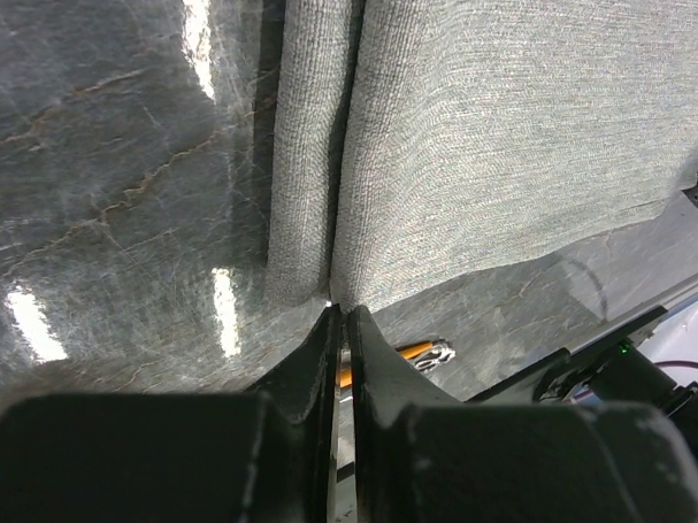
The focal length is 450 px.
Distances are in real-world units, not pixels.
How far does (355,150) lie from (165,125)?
1.74 inches

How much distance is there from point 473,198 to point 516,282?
10.1 centimetres

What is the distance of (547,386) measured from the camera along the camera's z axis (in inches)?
16.31

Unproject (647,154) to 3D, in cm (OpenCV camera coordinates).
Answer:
(14.5, -5.2, 21.5)

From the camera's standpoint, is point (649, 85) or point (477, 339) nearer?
point (649, 85)

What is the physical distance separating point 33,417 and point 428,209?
0.130 metres

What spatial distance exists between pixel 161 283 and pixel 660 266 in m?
0.415

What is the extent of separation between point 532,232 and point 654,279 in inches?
11.24

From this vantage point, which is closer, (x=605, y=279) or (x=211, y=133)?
(x=211, y=133)

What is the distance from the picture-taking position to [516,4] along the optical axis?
11.6 centimetres

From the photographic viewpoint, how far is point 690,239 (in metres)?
0.382

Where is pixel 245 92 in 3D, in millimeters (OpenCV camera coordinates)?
(-23, -37, 98)

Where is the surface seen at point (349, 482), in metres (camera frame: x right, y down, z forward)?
(0.000, 0.153, 0.311)

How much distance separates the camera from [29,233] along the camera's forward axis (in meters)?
0.093

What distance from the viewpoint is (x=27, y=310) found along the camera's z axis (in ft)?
0.342

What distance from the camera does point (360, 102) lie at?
0.105 m

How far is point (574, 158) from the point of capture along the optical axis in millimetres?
181

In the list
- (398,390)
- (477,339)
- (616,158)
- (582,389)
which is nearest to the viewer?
(398,390)

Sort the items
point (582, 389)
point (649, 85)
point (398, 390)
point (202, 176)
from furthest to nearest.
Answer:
point (582, 389) → point (649, 85) → point (202, 176) → point (398, 390)

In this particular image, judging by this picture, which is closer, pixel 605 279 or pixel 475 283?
pixel 475 283

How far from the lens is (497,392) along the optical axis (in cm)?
36.4

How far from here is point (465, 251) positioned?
17.7 centimetres
